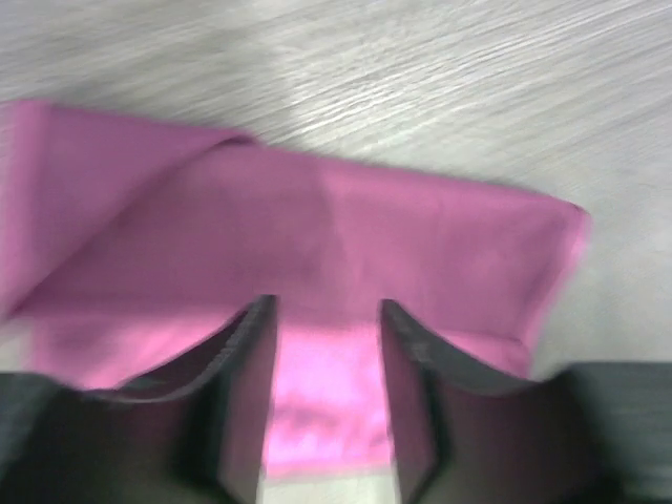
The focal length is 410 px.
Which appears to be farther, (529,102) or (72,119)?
(529,102)

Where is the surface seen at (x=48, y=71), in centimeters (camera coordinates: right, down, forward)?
(-10.1, -6.4, 14.2)

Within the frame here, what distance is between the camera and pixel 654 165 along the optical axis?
0.24 meters

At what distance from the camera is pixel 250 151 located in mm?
169

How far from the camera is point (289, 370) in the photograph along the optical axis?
20.1 centimetres

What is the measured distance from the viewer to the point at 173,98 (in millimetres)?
156

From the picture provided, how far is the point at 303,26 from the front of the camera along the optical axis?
6.39 inches

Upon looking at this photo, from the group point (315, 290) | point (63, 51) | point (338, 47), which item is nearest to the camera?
point (63, 51)

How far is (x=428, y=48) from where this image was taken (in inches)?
7.06

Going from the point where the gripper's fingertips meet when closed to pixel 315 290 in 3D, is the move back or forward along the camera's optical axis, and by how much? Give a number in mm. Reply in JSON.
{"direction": "forward", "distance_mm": 45}

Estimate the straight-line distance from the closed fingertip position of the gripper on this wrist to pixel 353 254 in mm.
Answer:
51

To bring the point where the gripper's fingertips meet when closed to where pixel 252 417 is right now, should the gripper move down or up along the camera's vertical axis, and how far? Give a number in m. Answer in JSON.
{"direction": "down", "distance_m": 0.023}

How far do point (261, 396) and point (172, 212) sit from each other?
8.7 cm

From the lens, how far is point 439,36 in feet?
0.59

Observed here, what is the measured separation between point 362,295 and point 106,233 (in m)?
0.12

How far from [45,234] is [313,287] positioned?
10.7 centimetres

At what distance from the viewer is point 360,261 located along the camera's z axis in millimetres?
198

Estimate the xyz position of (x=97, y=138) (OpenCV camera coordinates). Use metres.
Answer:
(-0.086, -0.042, 0.146)

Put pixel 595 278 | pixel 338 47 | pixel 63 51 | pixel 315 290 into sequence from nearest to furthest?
pixel 63 51
pixel 338 47
pixel 315 290
pixel 595 278

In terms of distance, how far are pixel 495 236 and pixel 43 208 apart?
20.0cm

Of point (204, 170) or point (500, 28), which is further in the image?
point (500, 28)

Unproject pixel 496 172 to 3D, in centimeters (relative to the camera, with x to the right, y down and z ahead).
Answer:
(8.0, -4.1, 20.6)

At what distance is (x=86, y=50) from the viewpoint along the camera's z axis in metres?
0.14

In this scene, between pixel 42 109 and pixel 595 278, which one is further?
pixel 595 278

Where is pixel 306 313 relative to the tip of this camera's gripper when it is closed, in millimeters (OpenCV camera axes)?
(-11, 10, 47)

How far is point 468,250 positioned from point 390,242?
0.04m

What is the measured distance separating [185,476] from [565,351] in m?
0.26
